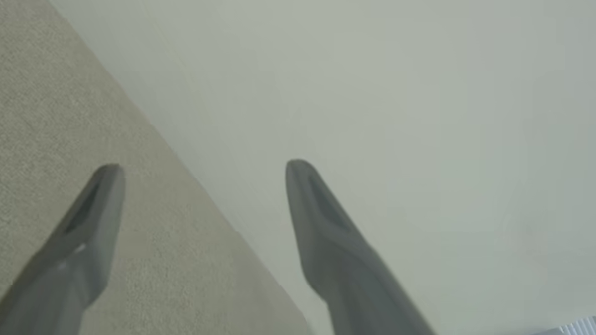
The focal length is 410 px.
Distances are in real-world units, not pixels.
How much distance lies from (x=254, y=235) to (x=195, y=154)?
23.7cm

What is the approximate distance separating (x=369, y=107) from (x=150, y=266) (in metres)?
0.479

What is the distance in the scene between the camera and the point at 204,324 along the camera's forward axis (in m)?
0.351

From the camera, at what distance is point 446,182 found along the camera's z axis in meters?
0.835

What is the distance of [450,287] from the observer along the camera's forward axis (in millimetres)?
1064

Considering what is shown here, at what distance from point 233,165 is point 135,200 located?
1.279 feet

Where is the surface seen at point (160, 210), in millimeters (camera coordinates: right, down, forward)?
(-124, 39, 358)

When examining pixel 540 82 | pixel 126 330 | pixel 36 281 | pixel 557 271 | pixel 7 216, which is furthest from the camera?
pixel 557 271

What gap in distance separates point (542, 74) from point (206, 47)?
1.776ft

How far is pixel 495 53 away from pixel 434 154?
197 millimetres

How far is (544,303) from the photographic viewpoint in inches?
46.32

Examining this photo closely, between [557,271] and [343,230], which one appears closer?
[343,230]

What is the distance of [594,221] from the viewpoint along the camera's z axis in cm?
99.5

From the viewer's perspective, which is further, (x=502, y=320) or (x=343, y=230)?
(x=502, y=320)

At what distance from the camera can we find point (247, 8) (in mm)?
545

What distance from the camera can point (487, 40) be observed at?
65.5 cm

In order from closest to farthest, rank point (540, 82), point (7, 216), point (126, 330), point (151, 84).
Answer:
point (7, 216) → point (126, 330) → point (151, 84) → point (540, 82)

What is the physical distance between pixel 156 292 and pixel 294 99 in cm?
41.7

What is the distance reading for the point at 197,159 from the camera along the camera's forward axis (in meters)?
0.688

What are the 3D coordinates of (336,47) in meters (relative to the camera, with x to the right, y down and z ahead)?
(0.054, -0.177, 0.610)

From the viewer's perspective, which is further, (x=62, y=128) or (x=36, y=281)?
(x=62, y=128)

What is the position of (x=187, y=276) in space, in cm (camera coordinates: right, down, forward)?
(-9.8, 9.7, 35.5)

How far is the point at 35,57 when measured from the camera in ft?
0.889
